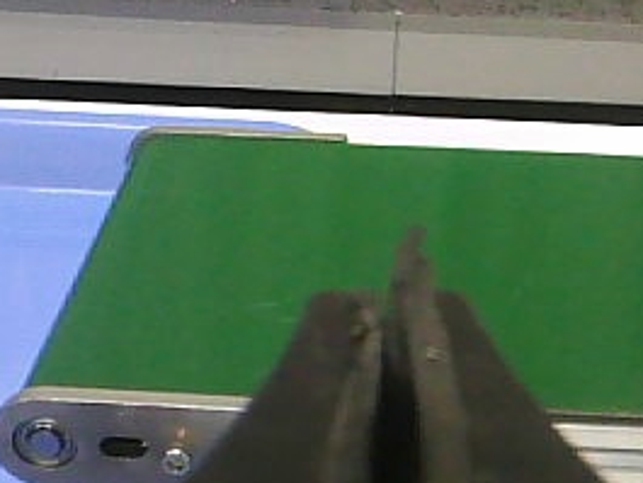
what's the real distance pixel (440, 171) to the belt at (632, 299)
That's roughly 9.3 cm.

what's the real distance pixel (270, 64) to pixel (496, 57)
That's roughly 11.8 cm.

what's the real distance pixel (403, 348) to pixel (275, 396)
That's roughly 1.6 cm.

what's the real distance pixel (481, 338) to pixel (403, 127)
That's roughly 50.9 cm.

Estimate the distance between the camera and the belt at (632, 299).
35.2 cm, roughly.

